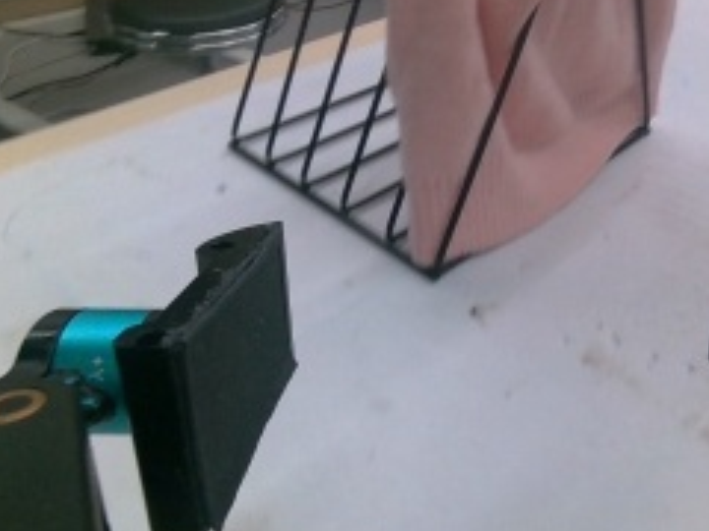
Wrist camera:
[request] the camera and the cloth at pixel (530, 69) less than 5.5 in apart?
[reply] No
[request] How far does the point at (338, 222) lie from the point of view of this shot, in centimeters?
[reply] 31.9 cm
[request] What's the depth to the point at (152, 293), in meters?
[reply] 0.287 m
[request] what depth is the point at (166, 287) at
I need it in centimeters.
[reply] 28.9 cm
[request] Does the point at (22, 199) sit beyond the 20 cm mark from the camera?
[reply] Yes
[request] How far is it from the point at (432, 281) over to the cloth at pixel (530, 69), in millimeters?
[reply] 101 mm
